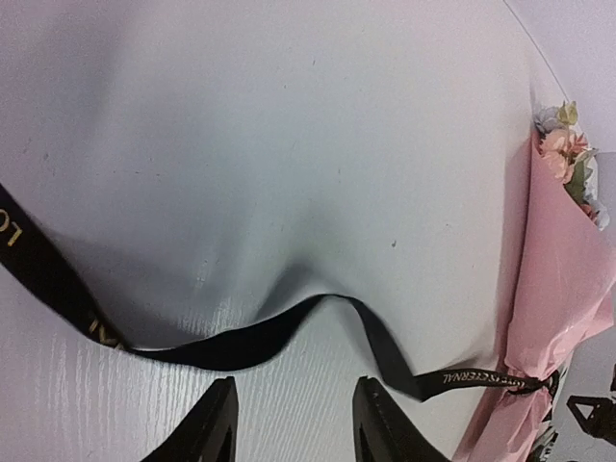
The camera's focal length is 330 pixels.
<question>Which of the pink paper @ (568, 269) and the black lettered ribbon sits nearer to my fingertips? Tell me briefly.</question>
<answer>It's the black lettered ribbon that's closer.</answer>
